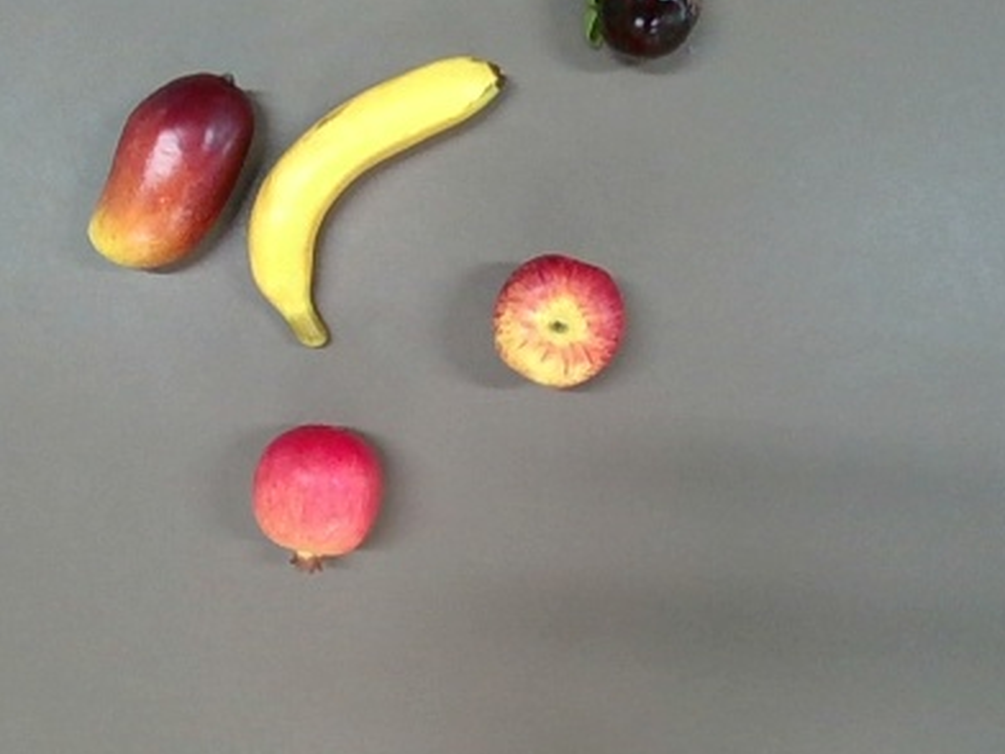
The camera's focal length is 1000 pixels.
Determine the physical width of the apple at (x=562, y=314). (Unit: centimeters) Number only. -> 7.3
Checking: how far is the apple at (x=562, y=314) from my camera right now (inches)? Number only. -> 21.5
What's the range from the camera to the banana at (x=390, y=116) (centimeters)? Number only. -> 55.5
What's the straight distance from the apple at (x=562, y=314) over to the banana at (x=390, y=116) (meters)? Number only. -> 0.147
